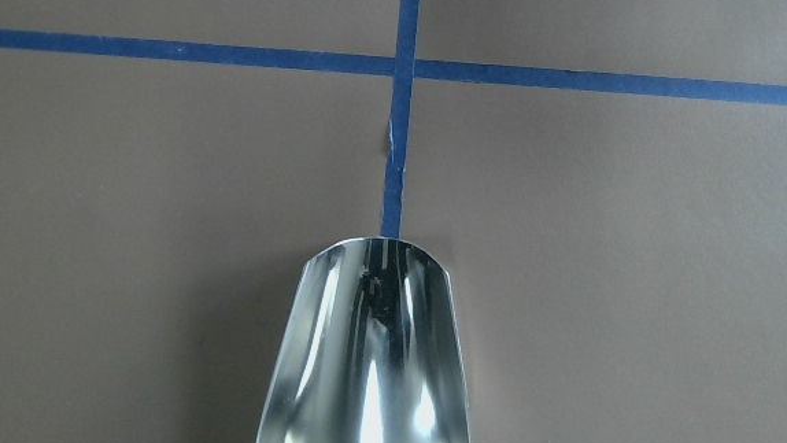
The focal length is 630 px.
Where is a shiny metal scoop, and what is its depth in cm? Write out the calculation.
Location: (364, 416)
Opposite edges: (276, 366), (461, 366)
Size in the image = 461 − 276 = 185 px
Physical size ≈ 8.9 cm
Depth = focal length × physical size / size in the image = 630 × 8.9 / 185 = 30.3 cm
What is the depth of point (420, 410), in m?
0.31
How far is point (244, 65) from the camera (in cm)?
33.5
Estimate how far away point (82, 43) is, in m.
0.34
